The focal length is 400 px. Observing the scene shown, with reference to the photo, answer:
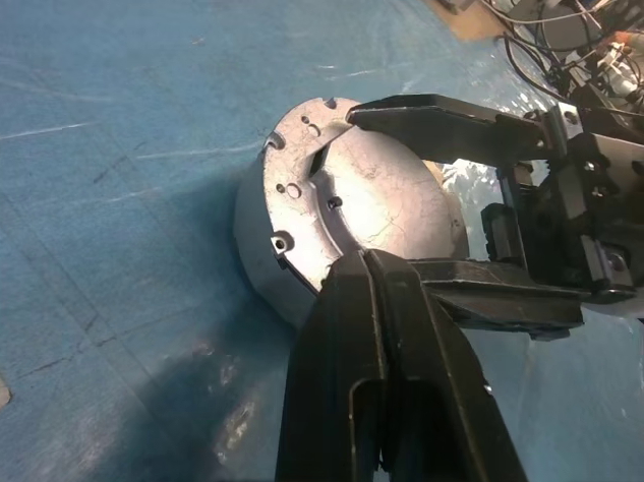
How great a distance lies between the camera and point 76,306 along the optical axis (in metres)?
0.110

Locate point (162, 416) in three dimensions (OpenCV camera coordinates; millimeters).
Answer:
(-43, 47, 108)

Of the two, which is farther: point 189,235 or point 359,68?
point 359,68

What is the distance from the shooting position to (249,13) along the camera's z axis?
0.791 ft

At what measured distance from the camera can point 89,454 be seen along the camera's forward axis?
0.095m

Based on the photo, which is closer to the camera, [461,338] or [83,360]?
[461,338]

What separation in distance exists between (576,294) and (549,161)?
0.054 meters

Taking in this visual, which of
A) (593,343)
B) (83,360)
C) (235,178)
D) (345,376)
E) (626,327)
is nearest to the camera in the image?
(345,376)

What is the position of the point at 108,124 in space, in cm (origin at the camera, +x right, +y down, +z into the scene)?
(-7.7, -4.2, 14.6)

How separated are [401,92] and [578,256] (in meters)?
0.212

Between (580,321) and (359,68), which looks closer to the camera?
(580,321)

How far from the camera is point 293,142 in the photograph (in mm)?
132

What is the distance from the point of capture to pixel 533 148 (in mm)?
154

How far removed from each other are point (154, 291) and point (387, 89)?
9.04 inches

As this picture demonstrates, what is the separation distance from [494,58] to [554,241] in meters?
0.476

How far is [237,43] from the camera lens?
0.220 meters

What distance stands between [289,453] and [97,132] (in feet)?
0.440

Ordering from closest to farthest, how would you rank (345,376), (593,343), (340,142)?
(345,376) < (340,142) < (593,343)

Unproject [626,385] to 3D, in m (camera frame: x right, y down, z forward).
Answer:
(0.204, 0.097, 0.269)

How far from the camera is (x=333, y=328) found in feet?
0.226

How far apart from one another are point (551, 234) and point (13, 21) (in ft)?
0.682

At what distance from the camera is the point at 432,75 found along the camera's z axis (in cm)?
36.0

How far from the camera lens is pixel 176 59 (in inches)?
7.29
